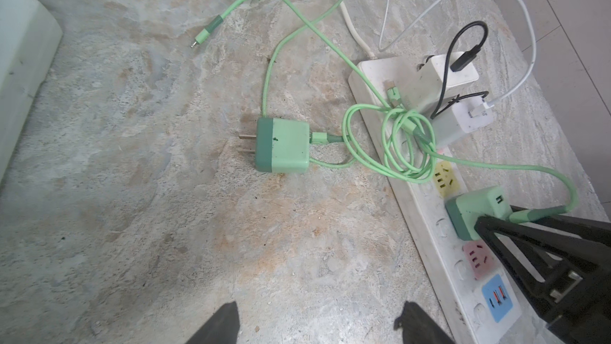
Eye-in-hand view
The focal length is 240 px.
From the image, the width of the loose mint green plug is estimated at 4.4 cm.
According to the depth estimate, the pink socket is 26.1 cm from the camera.
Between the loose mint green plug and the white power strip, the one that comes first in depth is the loose mint green plug.
